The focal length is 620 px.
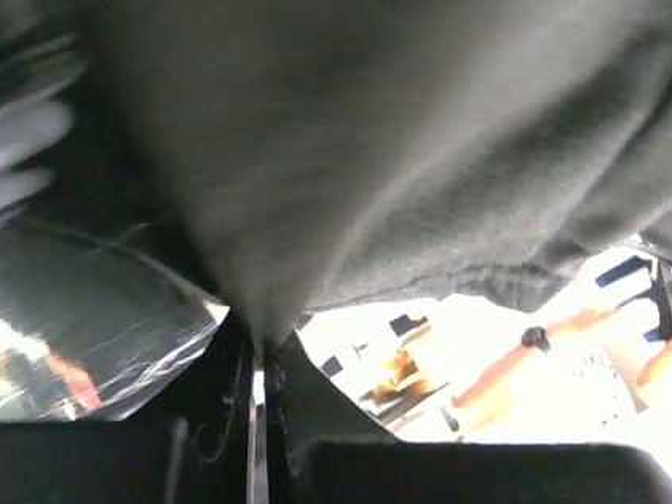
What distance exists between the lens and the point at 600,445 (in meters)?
0.037

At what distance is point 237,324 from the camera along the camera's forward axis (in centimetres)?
12.3

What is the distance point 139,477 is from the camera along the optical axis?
32mm

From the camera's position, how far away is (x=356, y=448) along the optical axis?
3.5cm

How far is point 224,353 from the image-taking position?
107 millimetres

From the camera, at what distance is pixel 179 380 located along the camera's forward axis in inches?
3.69

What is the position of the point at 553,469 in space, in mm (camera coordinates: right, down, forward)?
(12, 12, 36)

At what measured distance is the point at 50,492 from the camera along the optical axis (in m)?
0.031

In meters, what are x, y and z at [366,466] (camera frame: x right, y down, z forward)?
(0.002, 0.012, 0.034)

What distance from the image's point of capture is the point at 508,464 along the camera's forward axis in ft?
0.117

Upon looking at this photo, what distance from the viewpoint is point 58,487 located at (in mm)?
31

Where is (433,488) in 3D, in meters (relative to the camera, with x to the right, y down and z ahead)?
(0.005, 0.013, 0.034)
